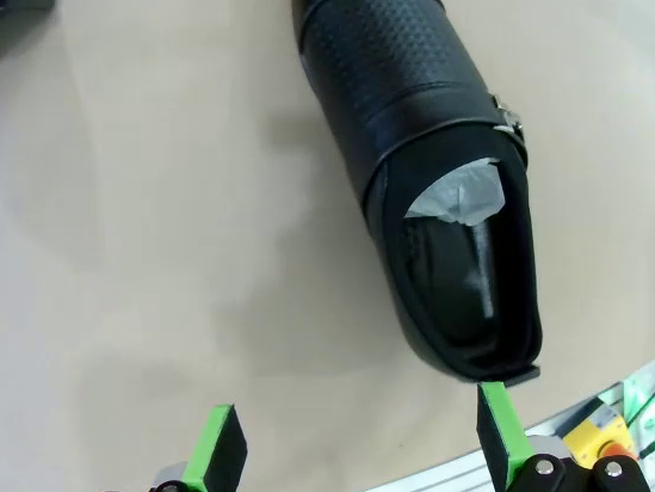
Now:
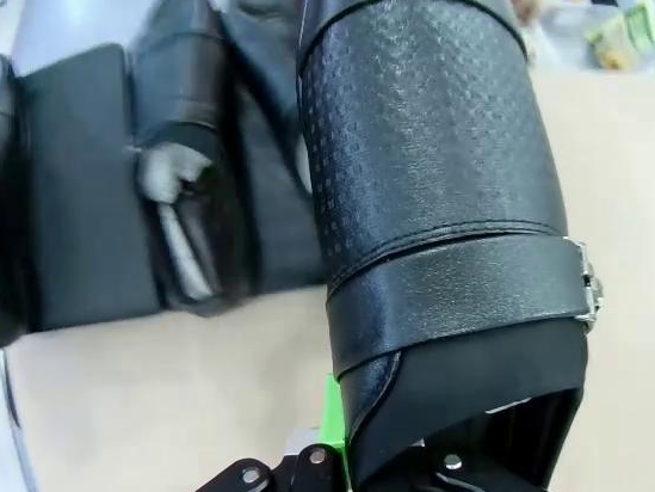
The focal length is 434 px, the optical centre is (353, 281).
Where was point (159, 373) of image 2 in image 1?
out of view
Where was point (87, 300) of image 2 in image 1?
out of view
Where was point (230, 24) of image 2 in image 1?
out of view
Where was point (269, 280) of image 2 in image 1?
out of view
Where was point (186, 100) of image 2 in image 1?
out of view
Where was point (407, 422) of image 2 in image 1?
on the gripper
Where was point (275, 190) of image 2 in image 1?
out of view
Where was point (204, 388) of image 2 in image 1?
out of view
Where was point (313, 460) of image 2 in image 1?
on the gripper
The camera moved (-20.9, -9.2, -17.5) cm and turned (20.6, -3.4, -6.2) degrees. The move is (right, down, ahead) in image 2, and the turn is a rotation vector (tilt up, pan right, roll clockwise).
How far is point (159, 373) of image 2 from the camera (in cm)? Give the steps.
Same point in image 1: out of view, so can't triangulate
Depth ≈ 40.5 cm
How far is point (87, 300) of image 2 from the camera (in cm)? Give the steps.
Same point in image 1: out of view, so can't triangulate
Depth ≈ 34.4 cm
